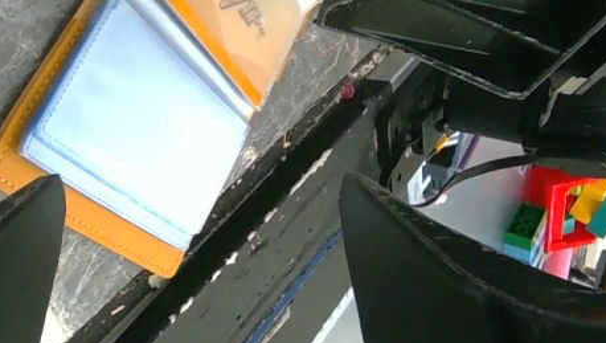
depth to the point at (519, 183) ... 77.2 centimetres.
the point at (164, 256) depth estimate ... 23.1 centimetres.
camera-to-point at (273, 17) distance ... 24.5 centimetres.
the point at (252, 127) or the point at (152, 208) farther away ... The point at (252, 127).
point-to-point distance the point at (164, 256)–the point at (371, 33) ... 11.8 centimetres.
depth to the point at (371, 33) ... 20.9 centimetres.
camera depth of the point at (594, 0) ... 19.3 centimetres.
